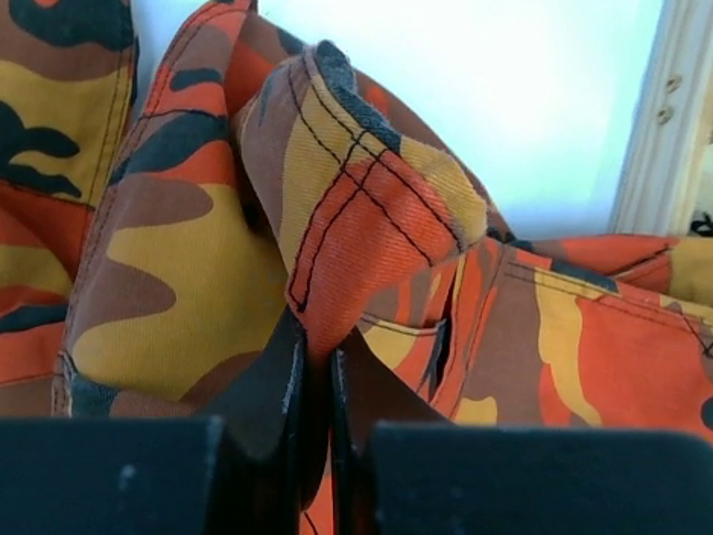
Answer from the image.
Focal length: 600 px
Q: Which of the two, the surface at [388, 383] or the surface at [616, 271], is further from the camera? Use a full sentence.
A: From the camera's viewpoint, the farther of the surface at [388, 383] and the surface at [616, 271] is the surface at [616, 271].
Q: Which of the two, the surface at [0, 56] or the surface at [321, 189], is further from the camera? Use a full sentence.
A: From the camera's viewpoint, the farther of the surface at [0, 56] and the surface at [321, 189] is the surface at [0, 56].
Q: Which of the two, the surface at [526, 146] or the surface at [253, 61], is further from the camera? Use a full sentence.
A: From the camera's viewpoint, the farther of the surface at [526, 146] and the surface at [253, 61] is the surface at [526, 146].
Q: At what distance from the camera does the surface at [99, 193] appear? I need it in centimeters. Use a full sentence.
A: In this image, the depth of the surface at [99, 193] is roughly 31 cm.
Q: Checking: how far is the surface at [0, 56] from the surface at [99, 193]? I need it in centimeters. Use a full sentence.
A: distance from the surface at [0, 56] to the surface at [99, 193] is roughly 8 cm
